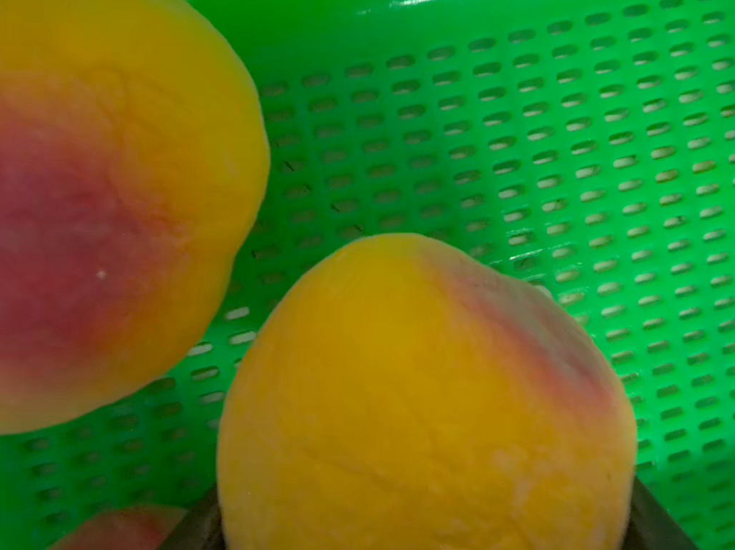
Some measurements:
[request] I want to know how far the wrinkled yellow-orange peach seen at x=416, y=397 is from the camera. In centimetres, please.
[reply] Its depth is about 6.7 centimeters.
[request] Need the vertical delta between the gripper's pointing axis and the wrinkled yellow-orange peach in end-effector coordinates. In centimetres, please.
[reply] A correction of 3.9 centimeters up.
